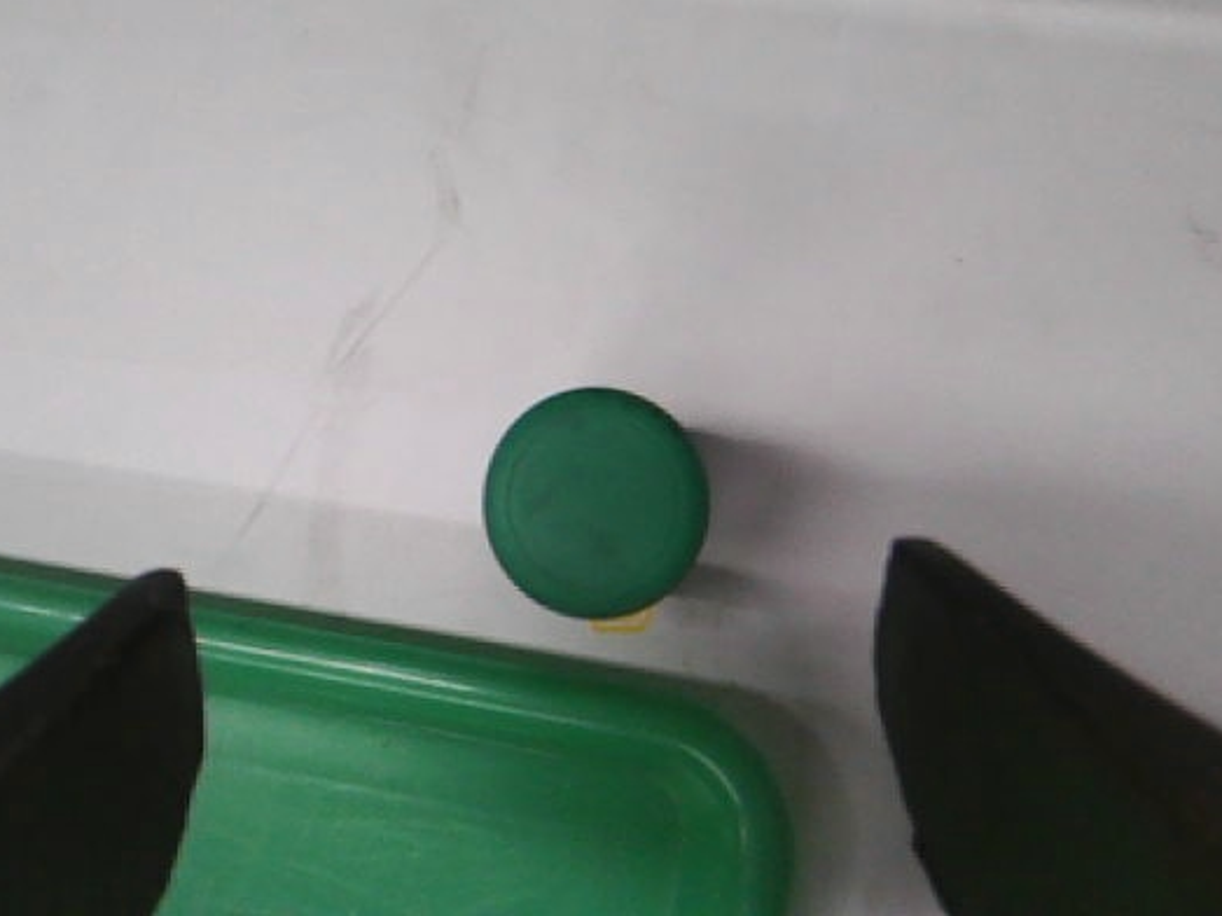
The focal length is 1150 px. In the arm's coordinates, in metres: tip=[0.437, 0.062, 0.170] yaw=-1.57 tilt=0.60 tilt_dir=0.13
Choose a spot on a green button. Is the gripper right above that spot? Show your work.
Green button: pixel (596, 489)
Spot straight below the gripper: (595, 625)
Offset right in the picture ~ 0.001 m
Offset up in the picture ~ 0.022 m
Picture right, in the arm's axes = (cos(yaw), sin(yaw)) = (cos(-1.57), sin(-1.57)) = (0.001, -1.000)
Picture up, in the arm's axes = (-sin(yaw), cos(yaw)) = (1.000, 0.001)
Move = offset right * picture right + offset up * picture up = 0.001 * (0.001, -1.000) + 0.022 * (1.000, 0.001) = (0.022, -0.001) m
Goal = tip + move = (0.437, 0.062) + (0.022, -0.001) = (0.459, 0.061) m
Length of the move = sqrt(0.022**2 + (-0.001)**2) = 0.022 m
Lined up (within 0.02 m)? 0.022 >= 0.02, so no
